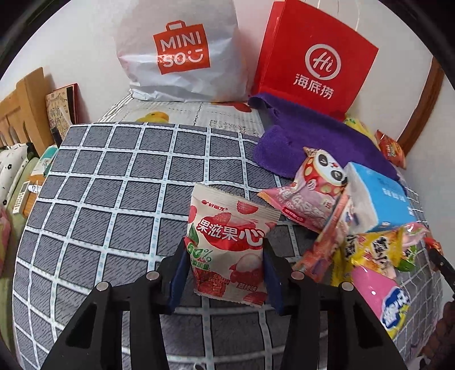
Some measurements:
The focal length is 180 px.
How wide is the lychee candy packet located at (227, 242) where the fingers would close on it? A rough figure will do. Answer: Looks like 48 mm.
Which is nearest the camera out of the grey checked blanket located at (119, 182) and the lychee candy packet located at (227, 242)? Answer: The lychee candy packet, it seems.
